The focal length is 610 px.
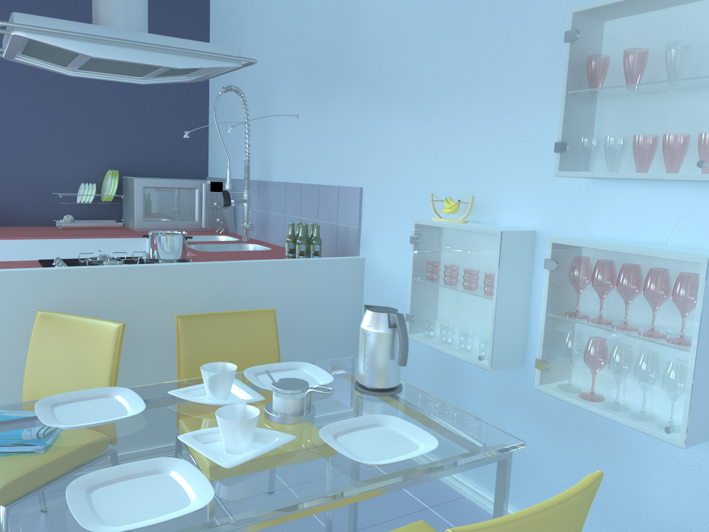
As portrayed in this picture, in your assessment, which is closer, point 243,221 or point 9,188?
point 243,221

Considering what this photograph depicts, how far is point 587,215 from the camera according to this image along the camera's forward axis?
1.82 meters

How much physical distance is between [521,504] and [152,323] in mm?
1492

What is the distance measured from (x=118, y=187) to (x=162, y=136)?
478mm

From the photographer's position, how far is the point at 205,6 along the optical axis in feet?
14.6

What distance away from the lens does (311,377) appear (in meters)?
1.75

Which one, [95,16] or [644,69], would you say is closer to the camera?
[644,69]

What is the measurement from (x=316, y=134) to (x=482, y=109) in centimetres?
123

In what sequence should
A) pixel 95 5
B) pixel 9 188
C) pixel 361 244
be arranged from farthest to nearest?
pixel 9 188, pixel 361 244, pixel 95 5

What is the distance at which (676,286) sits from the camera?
143 cm

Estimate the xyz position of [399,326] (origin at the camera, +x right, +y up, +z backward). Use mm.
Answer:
(119, -158, -1606)

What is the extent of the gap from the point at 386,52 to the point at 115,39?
110 cm

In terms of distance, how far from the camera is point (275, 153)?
3.62 m

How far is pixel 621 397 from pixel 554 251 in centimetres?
42

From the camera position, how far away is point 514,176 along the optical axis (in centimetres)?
205

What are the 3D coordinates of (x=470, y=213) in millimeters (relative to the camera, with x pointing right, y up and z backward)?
(423, 193, -2237)

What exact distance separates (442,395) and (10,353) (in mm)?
1575

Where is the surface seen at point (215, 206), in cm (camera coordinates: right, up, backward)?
(-97, 41, -429)

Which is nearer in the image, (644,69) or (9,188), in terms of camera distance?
(644,69)

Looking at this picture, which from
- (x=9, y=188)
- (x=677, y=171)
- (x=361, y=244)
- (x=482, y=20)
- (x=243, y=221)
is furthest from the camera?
(x=9, y=188)

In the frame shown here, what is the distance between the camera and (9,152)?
3926 mm

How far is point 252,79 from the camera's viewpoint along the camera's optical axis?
386cm

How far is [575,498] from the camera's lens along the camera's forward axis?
94cm
